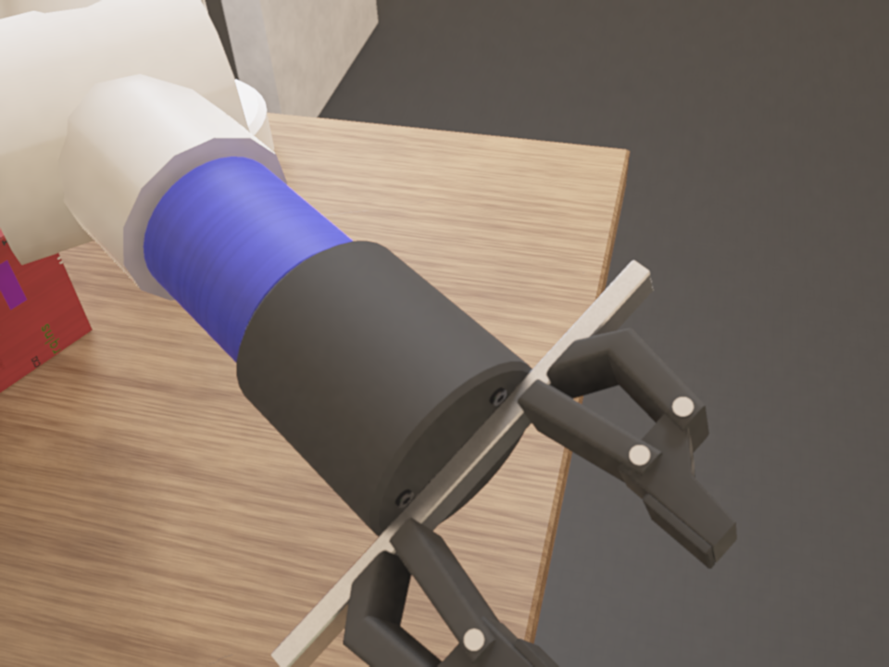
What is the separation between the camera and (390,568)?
0.228m

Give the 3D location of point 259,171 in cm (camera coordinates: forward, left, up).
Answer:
(27.8, 5.5, 4.9)

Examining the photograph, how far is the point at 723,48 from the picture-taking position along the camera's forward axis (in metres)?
2.030

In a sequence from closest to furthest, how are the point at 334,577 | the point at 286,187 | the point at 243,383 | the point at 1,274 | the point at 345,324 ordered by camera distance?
the point at 345,324 → the point at 243,383 → the point at 286,187 → the point at 334,577 → the point at 1,274

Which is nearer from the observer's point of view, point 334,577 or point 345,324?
point 345,324

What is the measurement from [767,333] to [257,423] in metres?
1.144

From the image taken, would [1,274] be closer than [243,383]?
No

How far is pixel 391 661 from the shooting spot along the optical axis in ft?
0.692

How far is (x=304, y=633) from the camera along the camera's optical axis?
0.745 ft

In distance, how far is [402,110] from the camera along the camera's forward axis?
190.9 centimetres

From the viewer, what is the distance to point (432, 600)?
213 mm

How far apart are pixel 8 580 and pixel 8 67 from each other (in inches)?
8.07

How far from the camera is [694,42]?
205.6 centimetres

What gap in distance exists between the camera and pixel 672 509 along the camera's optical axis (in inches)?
8.18

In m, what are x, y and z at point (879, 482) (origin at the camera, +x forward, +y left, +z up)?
(1.211, -0.568, -0.194)

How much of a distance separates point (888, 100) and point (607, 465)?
6.232 ft

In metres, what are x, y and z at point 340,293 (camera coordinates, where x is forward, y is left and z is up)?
(0.235, 0.026, 0.010)

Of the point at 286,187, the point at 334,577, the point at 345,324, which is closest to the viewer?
the point at 345,324

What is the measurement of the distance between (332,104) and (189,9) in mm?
1685

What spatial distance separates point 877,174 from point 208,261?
1680 mm

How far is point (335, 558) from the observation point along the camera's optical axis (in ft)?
1.222

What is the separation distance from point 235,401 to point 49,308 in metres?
0.103

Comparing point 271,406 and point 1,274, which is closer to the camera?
point 271,406
